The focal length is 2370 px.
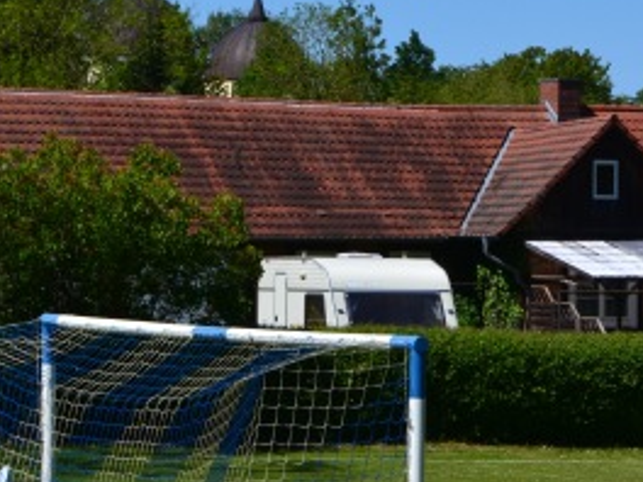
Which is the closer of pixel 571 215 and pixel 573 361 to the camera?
pixel 573 361

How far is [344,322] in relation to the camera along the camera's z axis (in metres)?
46.1

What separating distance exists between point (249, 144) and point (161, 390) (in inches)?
1128

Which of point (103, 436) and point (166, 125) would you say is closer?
point (103, 436)

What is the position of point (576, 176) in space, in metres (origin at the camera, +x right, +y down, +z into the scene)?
(5.82, -1.48, 54.21)

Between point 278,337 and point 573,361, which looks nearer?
point 278,337

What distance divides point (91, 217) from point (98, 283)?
3.29 ft

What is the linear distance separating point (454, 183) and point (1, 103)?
10.7 metres

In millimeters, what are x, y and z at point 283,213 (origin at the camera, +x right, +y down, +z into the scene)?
(-825, -612, 51891)

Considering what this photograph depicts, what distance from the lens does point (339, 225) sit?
2054 inches

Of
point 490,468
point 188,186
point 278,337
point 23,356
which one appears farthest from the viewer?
point 188,186

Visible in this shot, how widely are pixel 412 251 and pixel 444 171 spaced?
303 cm

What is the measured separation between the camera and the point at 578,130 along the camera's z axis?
5495cm

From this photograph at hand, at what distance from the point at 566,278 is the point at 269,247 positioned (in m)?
6.87

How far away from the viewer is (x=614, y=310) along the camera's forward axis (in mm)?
54250

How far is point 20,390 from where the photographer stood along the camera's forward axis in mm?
25120

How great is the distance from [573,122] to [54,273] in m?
22.0

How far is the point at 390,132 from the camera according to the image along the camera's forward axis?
56.4 meters

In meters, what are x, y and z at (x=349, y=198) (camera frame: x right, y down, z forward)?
(0.63, -0.95, 53.16)

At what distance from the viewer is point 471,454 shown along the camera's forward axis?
1429 inches

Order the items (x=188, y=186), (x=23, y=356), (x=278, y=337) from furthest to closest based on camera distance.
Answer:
(x=188, y=186) > (x=23, y=356) > (x=278, y=337)

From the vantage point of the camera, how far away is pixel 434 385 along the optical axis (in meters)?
37.7

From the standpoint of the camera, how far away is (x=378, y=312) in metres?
46.9
